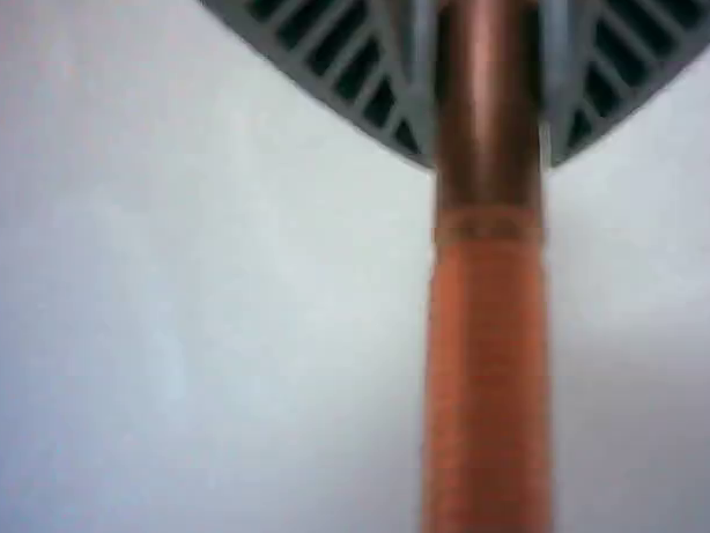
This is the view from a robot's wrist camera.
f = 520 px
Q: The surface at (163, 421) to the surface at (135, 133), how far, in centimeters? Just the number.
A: 9.1
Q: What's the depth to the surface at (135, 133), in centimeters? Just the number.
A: 13.2
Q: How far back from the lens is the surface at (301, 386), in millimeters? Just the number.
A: 175
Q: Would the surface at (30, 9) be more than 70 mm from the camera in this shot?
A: yes
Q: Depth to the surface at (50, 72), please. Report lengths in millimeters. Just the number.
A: 123
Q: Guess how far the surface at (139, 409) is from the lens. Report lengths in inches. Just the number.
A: 6.5
